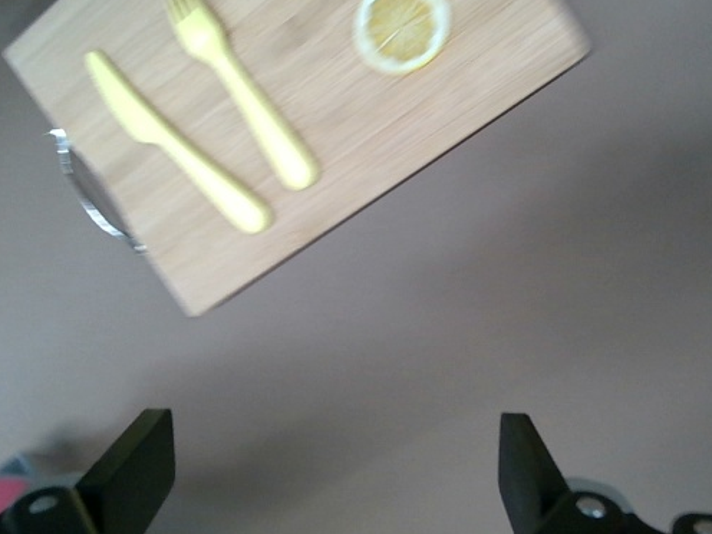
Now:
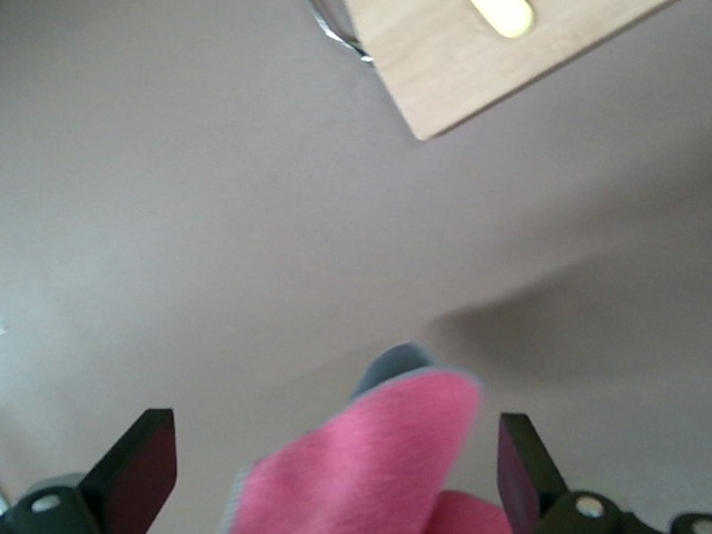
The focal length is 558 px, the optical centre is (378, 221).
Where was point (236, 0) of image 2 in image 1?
[23, 197]
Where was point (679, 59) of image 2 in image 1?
[389, 243]
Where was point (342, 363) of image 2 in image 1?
hidden
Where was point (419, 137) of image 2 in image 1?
[192, 313]
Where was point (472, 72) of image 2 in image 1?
[228, 259]
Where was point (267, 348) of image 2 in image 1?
hidden
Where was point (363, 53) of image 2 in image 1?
[138, 244]
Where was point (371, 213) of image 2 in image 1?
[162, 377]
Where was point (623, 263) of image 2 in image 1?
[376, 406]
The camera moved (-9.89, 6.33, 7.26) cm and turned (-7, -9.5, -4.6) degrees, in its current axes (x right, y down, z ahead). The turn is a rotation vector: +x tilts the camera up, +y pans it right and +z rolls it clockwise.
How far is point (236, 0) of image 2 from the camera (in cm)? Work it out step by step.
Same point in image 1: (23, 197)
Lens distortion: small
Without the rotation = (23, 197) rotated by (7, 9.5, 4.6) degrees = (143, 110)
Parallax in y = 110 - 0 = 110 px
Pixels from centre = 110 - 221 = -111 px
Depth = (focal length * move down - pixels from centre * move ahead) / parallax = (558 * 6.33 - (-111) * 7.26) / 110 = (3532.14 - (-805.86)) / 110 = 4338 / 110 = 39.4 cm
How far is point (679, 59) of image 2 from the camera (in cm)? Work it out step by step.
Same point in image 1: (389, 243)
Lens distortion: small
Without the rotation = (389, 243) rotated by (7, 9.5, 4.6) degrees = (484, 179)
Parallax in x = 484 - 679 = -195 px
Pixels from centre = 484 - 378 = 106 px
Depth = (focal length * move right - pixels from centre * move ahead) / parallax = (558 * (-9.89) - 106 * 7.26) / (-195) = (-5518.62 - 769.56) / (-195) = -6288.18 / (-195) = 32.2 cm
